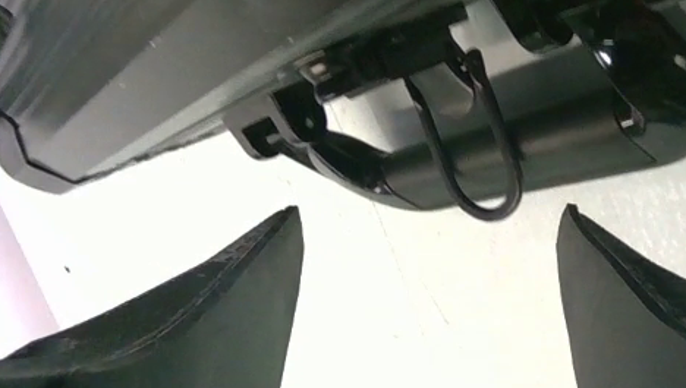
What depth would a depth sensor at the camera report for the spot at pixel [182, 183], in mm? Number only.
393
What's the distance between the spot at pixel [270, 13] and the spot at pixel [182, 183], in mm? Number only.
302
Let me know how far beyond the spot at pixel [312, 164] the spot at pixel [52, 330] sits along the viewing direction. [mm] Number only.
681
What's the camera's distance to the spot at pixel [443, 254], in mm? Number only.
241
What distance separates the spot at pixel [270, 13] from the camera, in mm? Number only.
102
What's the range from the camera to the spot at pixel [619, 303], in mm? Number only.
96
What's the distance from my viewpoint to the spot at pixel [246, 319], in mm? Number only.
108
